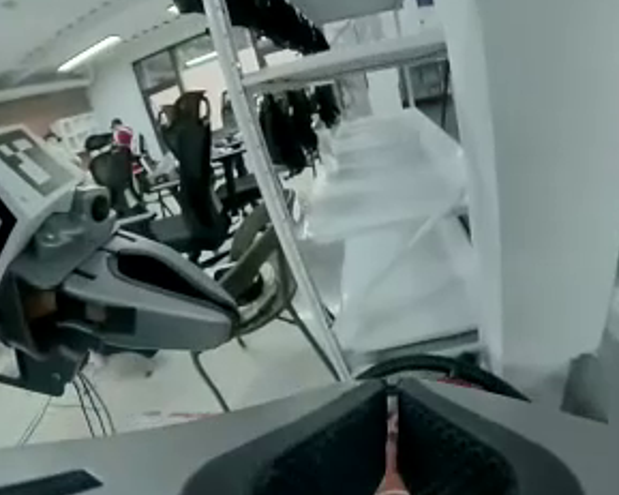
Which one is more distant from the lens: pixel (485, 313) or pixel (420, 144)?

pixel (420, 144)

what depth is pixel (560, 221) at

42.7 cm

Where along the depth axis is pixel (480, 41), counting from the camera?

33.1 cm

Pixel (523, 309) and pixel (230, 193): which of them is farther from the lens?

pixel (230, 193)

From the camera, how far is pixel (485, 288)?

63.8 cm

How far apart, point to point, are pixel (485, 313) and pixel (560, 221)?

32.2 cm

